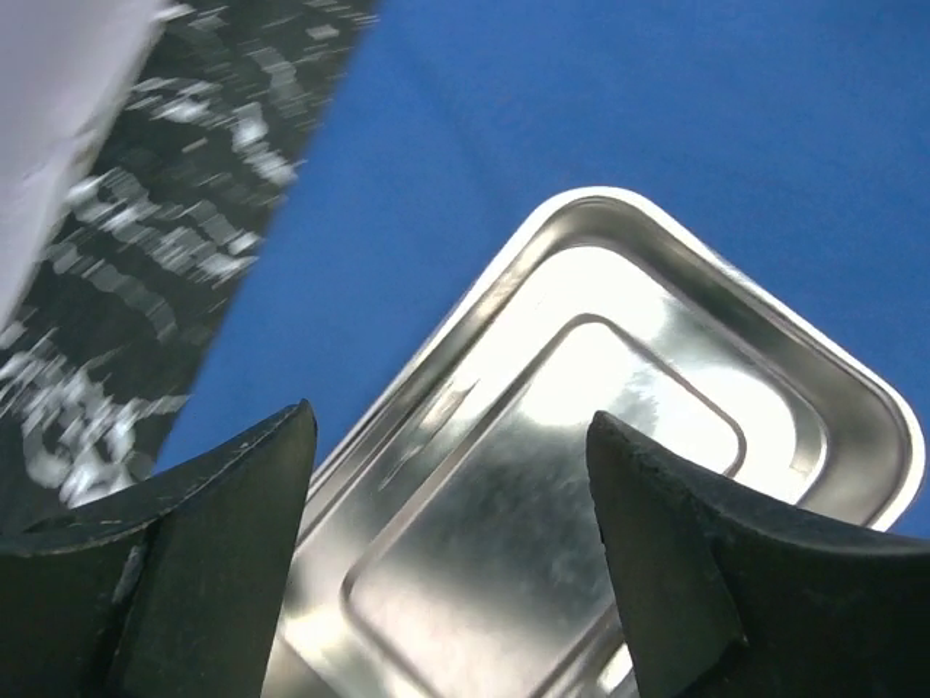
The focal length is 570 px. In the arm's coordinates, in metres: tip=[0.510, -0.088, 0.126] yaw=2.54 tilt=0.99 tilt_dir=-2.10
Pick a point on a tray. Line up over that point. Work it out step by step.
Tray: at (451, 573)
Where the gripper would land: (477, 423)
Gap right in the image ≈ -0.012 m
Gap up in the image ≈ -0.064 m
Image right, in the arm's axes = (cos(yaw), sin(yaw)) = (cos(2.54), sin(2.54)) = (-0.824, 0.566)
Image up, in the arm's axes = (-sin(yaw), cos(yaw)) = (-0.566, -0.824)
Move = gap right × image right + gap up × image up = -0.012 × (-0.824, 0.566) + (-0.064) × (-0.566, -0.824) = (0.046, 0.046) m
New position = tip + move = (0.510, -0.088) + (0.046, 0.046) = (0.556, -0.042) m
Distance to move = √(0.046² + 0.046²) = 0.065 m
Already lined up (within 0.02 m)? 0.065 ≥ 0.02, so no
